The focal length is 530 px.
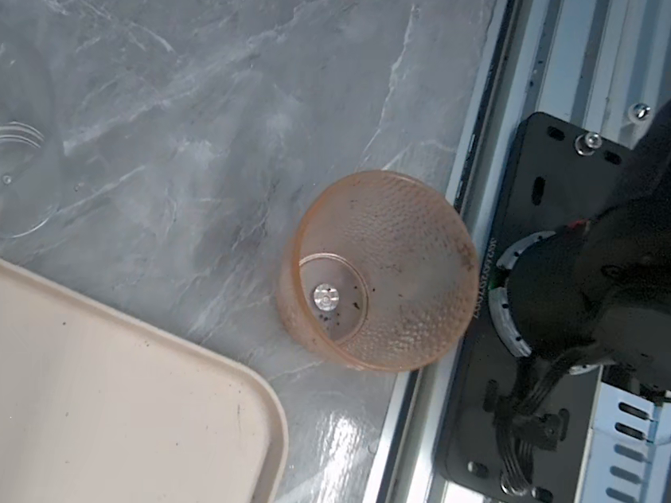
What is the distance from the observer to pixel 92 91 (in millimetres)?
271

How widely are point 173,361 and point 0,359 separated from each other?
0.273 feet

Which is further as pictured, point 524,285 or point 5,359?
point 524,285

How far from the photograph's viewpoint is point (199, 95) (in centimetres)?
29.0

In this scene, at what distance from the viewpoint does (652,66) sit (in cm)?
38.5

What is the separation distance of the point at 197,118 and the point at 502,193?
0.177 m

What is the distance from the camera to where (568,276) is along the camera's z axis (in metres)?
0.248

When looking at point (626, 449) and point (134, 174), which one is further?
point (626, 449)

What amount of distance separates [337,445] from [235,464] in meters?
0.053

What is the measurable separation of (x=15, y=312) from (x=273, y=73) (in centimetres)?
18.4

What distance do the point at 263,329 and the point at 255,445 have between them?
54 millimetres

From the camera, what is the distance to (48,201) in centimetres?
25.0

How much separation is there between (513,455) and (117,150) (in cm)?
24.7

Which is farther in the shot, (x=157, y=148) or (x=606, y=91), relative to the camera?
(x=606, y=91)

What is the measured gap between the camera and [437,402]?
0.294m

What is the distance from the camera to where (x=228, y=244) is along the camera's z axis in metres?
0.277

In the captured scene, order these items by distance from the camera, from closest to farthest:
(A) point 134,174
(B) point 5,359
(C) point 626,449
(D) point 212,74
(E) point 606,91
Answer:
(B) point 5,359 → (A) point 134,174 → (D) point 212,74 → (C) point 626,449 → (E) point 606,91

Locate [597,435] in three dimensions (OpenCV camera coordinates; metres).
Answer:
(0.133, 0.093, 0.318)

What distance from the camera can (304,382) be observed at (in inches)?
10.79

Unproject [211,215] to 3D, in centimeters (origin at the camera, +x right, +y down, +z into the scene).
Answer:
(-6.8, -1.8, 27.7)

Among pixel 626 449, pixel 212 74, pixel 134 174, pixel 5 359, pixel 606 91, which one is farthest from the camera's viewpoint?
pixel 606 91

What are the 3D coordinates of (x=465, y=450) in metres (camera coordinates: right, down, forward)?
(0.061, 0.094, 0.286)

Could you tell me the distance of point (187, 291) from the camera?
0.868ft
